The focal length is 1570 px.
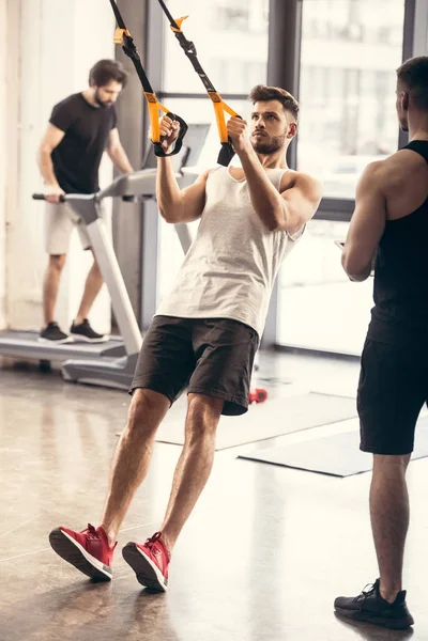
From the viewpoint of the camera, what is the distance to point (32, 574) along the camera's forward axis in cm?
453

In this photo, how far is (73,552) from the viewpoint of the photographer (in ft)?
14.3

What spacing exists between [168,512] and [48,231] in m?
4.91

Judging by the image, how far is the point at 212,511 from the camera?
548cm

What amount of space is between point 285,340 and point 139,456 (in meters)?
6.04

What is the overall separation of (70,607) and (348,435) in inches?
124

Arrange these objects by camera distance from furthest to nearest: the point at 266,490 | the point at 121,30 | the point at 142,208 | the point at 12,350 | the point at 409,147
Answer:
the point at 142,208 > the point at 12,350 > the point at 266,490 > the point at 121,30 > the point at 409,147

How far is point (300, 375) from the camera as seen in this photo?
9.26m

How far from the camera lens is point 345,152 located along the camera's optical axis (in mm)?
9846

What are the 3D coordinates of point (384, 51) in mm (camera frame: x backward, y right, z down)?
(-9498, 1031, -1626)

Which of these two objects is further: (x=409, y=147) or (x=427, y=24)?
(x=427, y=24)

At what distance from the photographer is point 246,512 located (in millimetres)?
5475

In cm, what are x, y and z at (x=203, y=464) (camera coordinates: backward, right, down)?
(-439, -3, 40)

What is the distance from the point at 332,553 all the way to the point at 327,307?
18.0ft

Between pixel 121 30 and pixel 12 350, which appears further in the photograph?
pixel 12 350

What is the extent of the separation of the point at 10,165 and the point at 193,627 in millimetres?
6589

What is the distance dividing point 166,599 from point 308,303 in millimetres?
6178

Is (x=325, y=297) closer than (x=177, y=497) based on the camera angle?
No

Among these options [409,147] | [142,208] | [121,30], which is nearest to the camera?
[409,147]

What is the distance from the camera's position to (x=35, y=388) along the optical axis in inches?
332

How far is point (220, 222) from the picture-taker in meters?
4.73

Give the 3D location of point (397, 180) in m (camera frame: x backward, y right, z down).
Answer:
(-3.81, 0.45, -0.34)

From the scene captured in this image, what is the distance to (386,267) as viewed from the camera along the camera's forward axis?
3960 mm
